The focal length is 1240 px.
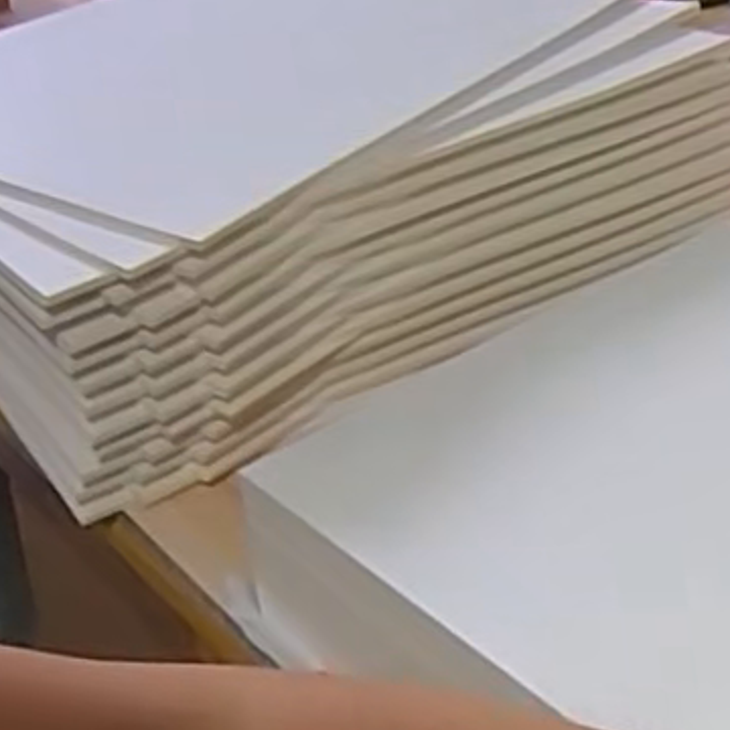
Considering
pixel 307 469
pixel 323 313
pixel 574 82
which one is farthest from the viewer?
pixel 574 82

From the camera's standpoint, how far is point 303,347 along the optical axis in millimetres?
746

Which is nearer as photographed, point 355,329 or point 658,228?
point 355,329

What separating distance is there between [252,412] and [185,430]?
42 mm

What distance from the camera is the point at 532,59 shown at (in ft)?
2.822

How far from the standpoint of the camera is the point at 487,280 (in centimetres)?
84.1

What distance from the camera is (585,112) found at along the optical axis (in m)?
0.858

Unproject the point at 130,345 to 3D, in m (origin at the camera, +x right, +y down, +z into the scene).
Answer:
(-0.127, -0.011, 0.675)

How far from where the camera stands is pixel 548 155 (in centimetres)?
84.1

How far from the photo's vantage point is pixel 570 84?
853mm

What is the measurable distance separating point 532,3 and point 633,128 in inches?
12.91

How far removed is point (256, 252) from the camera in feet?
2.254

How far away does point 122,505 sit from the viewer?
73.8 cm

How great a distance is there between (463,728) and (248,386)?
37.2cm

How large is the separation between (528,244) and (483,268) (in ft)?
0.138

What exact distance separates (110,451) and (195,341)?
8.4 cm

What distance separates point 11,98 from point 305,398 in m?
0.711

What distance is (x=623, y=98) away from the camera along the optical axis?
87.7cm

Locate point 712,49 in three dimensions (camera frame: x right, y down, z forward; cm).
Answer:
(26.2, -23.7, 92.0)

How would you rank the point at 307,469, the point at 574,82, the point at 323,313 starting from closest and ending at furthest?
1. the point at 307,469
2. the point at 323,313
3. the point at 574,82

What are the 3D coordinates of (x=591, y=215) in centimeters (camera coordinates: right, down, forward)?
(16.2, -10.7, 88.2)

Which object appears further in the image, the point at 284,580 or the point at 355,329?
the point at 355,329

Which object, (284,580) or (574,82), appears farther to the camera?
(574,82)
